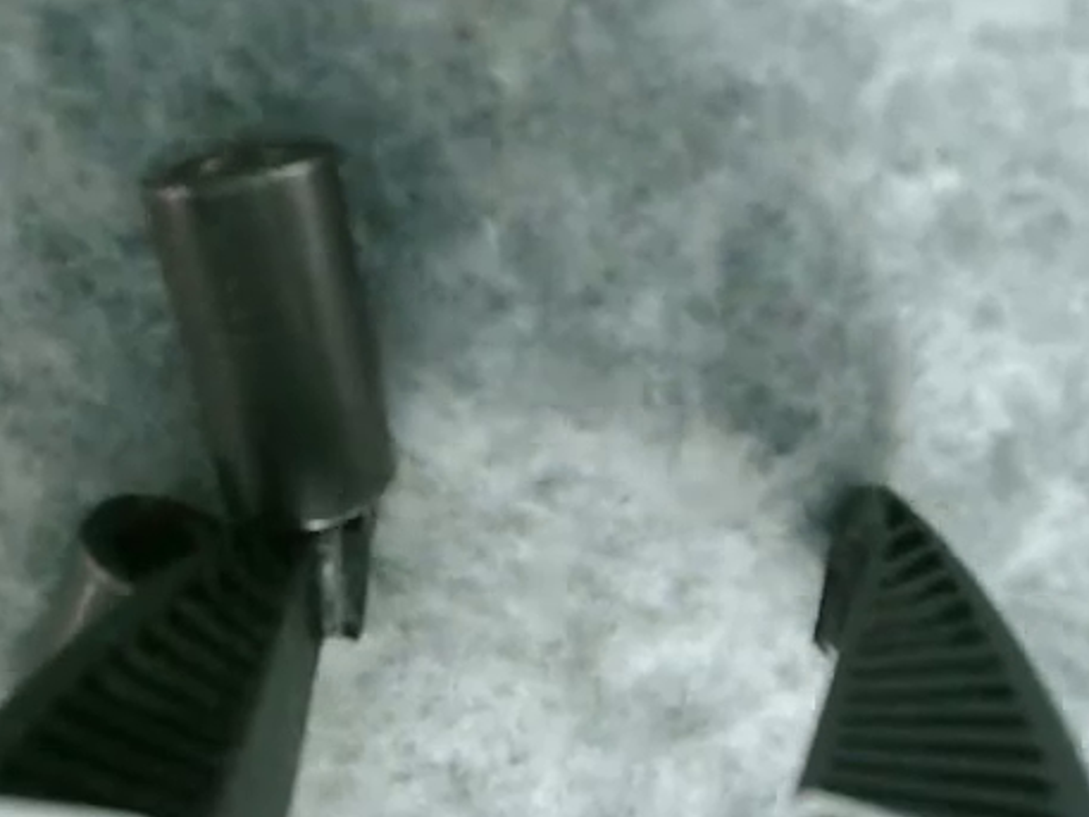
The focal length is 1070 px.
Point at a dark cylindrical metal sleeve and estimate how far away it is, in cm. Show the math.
Position in the image: (249, 217)
Endpoints: (187, 354), (371, 316)
Size in pixels = sqrt((371 - 187)^2 + (354 - 316)^2) = 188 px
Real size ≈ 1.7 cm
Depth = focal length * real size / size in pixels = 1070 * 1.7 / 188 = 9.7 cm
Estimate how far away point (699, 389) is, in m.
0.104
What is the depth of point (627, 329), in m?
0.102
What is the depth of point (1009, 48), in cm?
9.3
